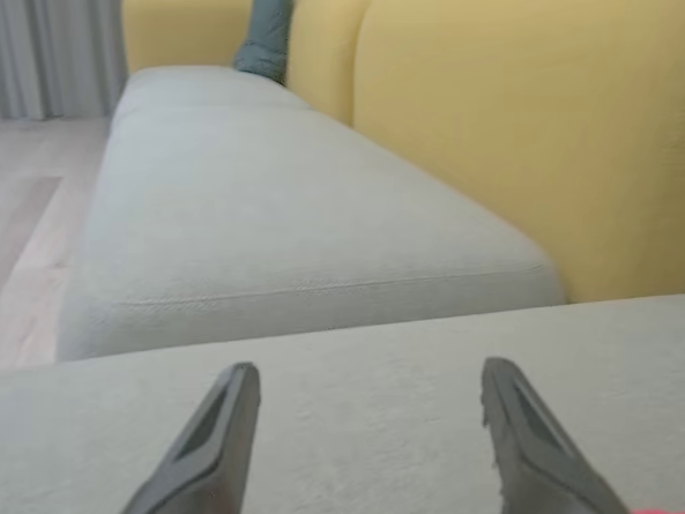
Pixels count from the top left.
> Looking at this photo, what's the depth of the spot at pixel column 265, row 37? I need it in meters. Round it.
2.36 m
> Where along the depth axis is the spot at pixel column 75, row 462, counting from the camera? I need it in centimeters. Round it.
27 cm
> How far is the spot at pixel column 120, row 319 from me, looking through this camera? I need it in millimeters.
532 mm
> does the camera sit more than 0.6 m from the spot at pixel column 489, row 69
Yes
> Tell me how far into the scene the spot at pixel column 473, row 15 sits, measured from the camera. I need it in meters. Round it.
0.97 m
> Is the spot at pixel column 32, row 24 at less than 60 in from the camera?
No
